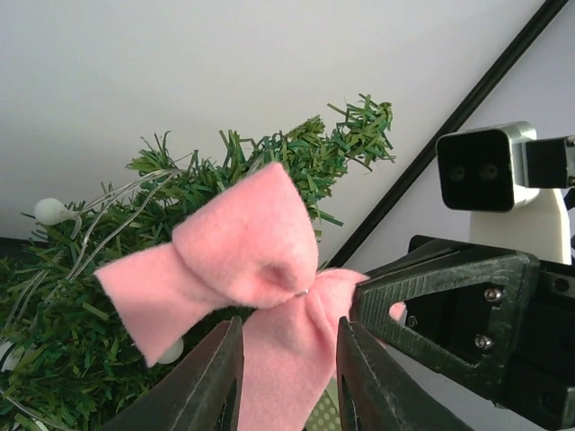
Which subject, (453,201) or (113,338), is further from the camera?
(453,201)

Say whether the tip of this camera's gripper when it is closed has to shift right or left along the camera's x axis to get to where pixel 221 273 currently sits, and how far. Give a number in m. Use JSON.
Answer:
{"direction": "left", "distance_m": 0.022}

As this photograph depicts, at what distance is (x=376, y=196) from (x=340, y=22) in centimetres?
48.6

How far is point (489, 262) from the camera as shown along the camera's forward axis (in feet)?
0.476

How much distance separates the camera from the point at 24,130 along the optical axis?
45.7 cm

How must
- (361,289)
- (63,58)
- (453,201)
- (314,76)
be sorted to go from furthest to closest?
(314,76), (63,58), (453,201), (361,289)

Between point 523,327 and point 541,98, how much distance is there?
845 millimetres

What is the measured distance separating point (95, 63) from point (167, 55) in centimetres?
9.2

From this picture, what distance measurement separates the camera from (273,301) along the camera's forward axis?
0.406 feet

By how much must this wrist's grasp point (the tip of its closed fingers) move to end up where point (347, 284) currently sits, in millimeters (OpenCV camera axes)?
(22, -7, 42)

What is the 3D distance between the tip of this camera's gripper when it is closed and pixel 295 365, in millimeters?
40

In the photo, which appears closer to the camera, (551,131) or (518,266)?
(518,266)

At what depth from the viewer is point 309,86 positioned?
628mm

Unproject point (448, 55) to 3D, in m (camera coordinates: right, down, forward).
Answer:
(0.343, -0.350, 0.749)

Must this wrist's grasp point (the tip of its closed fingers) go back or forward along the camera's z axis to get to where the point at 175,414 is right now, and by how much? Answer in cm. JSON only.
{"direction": "back", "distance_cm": 4.4}

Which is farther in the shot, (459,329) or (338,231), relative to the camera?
(338,231)

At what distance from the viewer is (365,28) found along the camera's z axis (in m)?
0.605

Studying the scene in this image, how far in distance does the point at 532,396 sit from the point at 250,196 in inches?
5.52

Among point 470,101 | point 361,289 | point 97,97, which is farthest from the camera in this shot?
point 470,101

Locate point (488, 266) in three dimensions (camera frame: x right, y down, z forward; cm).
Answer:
(8.3, 2.0, 14.5)

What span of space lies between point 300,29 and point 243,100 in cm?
14.2

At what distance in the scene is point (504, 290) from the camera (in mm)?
148

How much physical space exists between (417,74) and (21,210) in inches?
30.12

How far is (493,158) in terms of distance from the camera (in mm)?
169

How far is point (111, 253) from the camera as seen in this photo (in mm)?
153

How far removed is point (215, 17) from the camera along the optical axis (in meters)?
0.480

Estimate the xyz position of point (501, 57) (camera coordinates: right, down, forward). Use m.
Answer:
(0.513, -0.387, 0.841)
